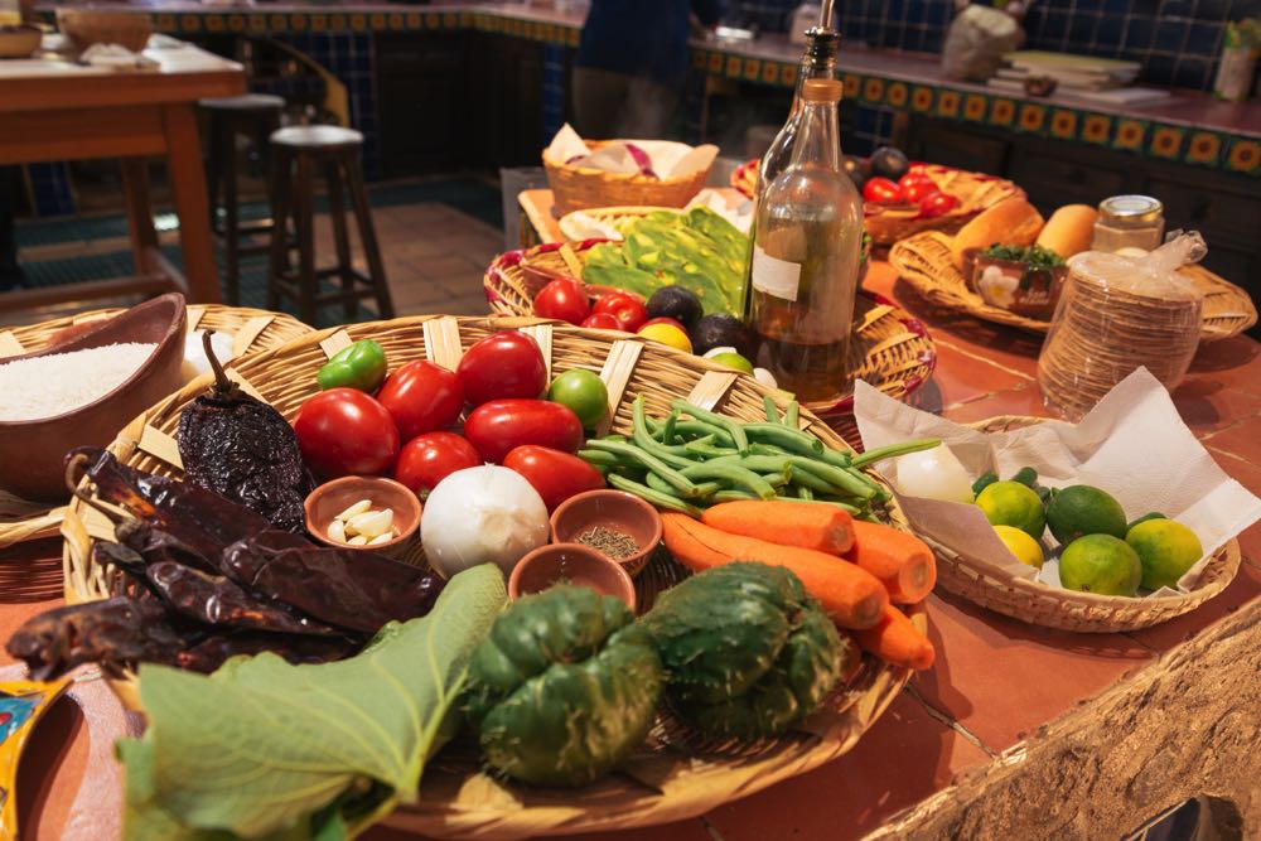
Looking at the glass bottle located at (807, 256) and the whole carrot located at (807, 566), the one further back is the glass bottle.
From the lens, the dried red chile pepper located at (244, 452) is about 788 millimetres away.
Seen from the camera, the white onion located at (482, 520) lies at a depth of 760 millimetres.
